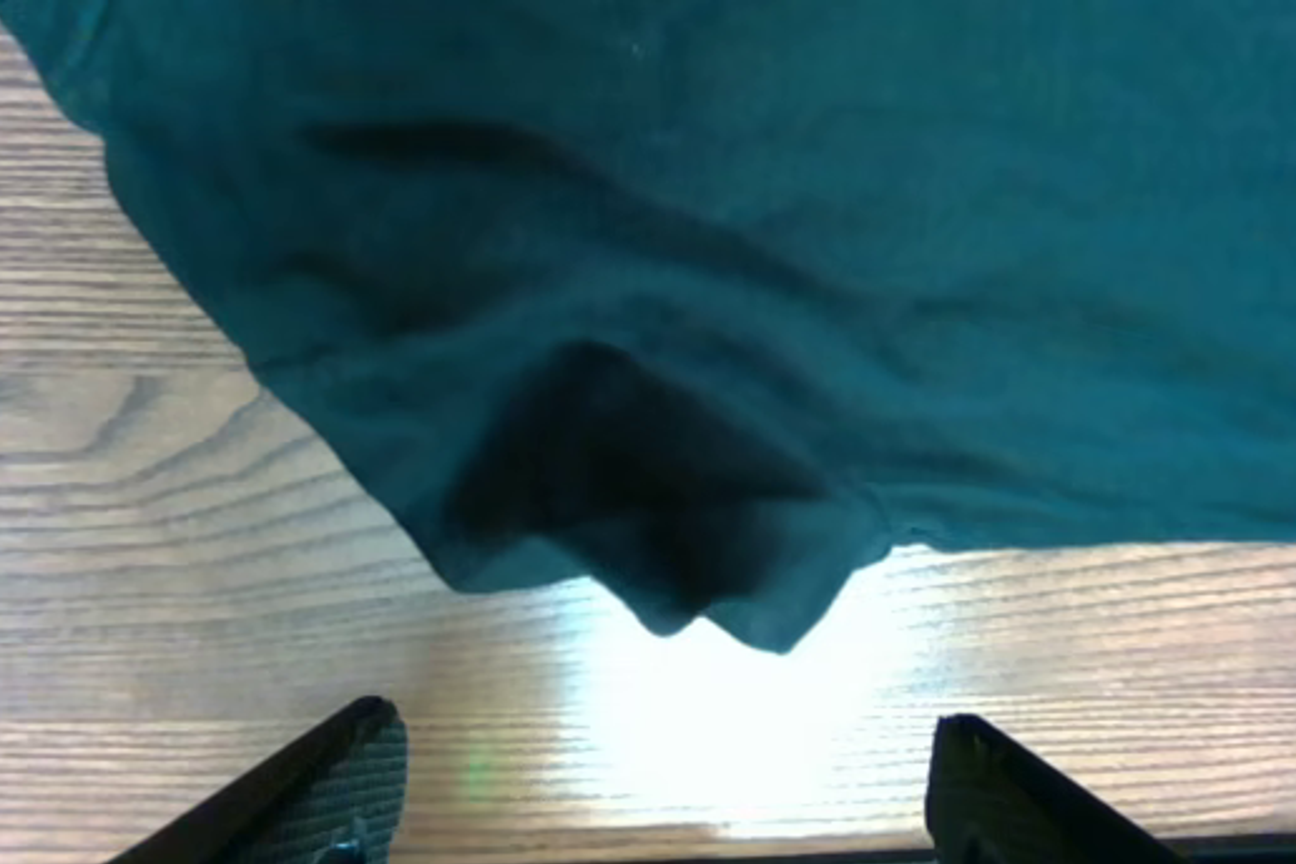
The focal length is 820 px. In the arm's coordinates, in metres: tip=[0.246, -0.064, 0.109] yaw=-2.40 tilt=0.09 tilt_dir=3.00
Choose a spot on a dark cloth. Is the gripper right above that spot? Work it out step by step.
Dark cloth: at (729, 290)
Where the gripper would land: (644, 350)
Error right in the picture ≈ 0.021 m
Error up in the picture ≈ 0.015 m
Picture right, in the arm's axes = (cos(yaw), sin(yaw)) = (cos(-2.40), sin(-2.40)) = (-0.737, -0.675)
Picture up, in the arm's axes = (-sin(yaw), cos(yaw)) = (0.675, -0.737)
Move = error right * picture right + error up * picture up = 0.021 * (-0.737, -0.675) + 0.015 * (0.675, -0.737) = (-0.005, -0.025) m
New position = tip + move = (0.246, -0.064) + (-0.005, -0.025) = (0.241, -0.089) m
Distance to move = sqrt((-0.005)^2 + (-0.025)^2) = 0.025 m
Lined up (within 0.02 m)? 0.025 >= 0.02, so no
